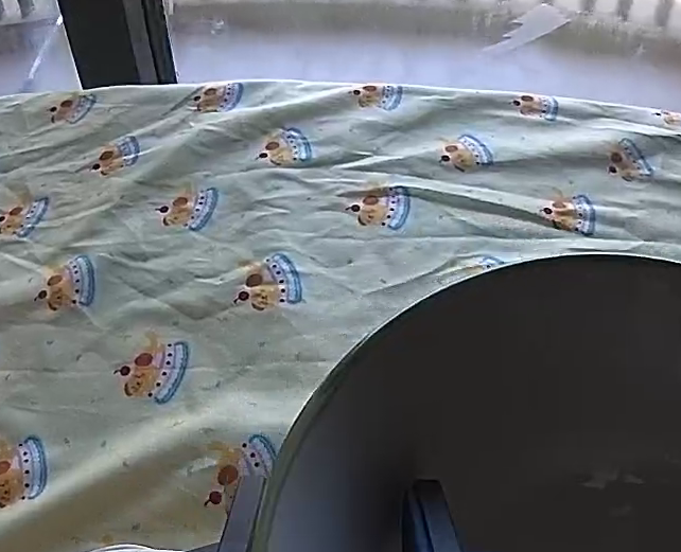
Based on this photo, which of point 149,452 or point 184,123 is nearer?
point 149,452

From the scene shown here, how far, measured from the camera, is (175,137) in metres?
0.437

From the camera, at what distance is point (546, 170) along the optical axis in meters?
0.418

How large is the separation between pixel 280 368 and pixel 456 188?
16.8 centimetres

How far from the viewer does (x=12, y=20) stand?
6.805 ft

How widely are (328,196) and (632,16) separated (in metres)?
0.435

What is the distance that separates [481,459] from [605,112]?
41.5cm

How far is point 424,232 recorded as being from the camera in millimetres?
379

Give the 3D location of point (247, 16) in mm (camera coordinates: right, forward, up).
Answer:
(-97, 648, 276)

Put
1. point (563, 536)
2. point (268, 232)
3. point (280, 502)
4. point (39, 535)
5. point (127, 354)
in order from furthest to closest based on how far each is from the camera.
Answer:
1. point (268, 232)
2. point (127, 354)
3. point (39, 535)
4. point (563, 536)
5. point (280, 502)

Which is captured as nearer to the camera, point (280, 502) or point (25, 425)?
point (280, 502)

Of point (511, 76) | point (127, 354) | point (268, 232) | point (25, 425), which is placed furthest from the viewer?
point (511, 76)

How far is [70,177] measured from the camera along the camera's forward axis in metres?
0.417

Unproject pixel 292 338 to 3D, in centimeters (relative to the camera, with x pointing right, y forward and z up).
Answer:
(-2.4, 32.7, -3.1)

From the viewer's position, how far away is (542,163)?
42.0 centimetres

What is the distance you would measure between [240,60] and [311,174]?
34.2 centimetres

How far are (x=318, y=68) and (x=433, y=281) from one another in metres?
0.417

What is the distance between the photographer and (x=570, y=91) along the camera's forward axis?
67.4 cm

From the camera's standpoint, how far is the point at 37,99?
476mm

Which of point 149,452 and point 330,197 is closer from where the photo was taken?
point 149,452

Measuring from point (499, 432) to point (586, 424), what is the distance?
0.064 feet

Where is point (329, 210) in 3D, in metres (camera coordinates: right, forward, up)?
(-0.007, 0.391, 0.039)

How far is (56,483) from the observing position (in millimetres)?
273
